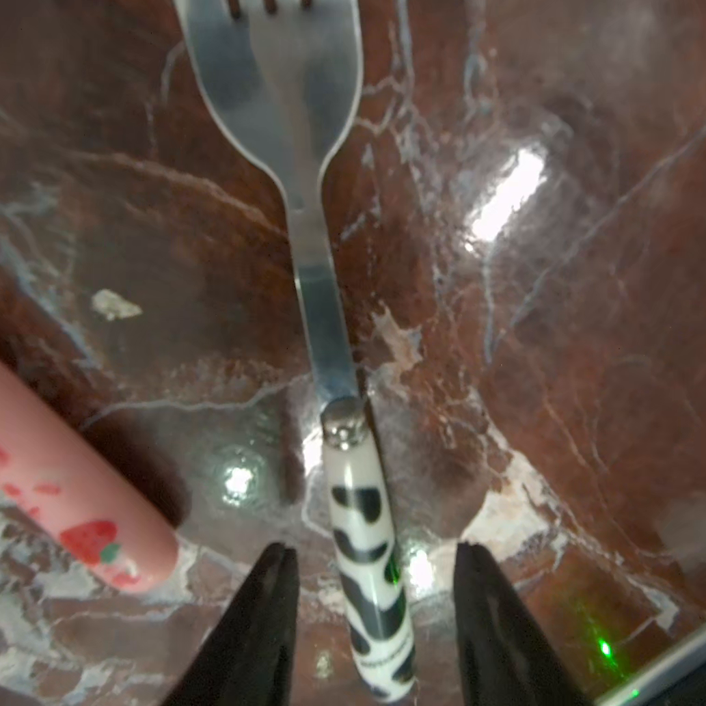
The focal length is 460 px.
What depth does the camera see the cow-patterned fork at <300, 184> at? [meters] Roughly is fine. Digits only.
0.08

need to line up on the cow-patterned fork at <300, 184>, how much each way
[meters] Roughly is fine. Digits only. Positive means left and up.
[0.01, 0.07]

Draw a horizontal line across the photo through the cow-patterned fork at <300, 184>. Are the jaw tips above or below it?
below

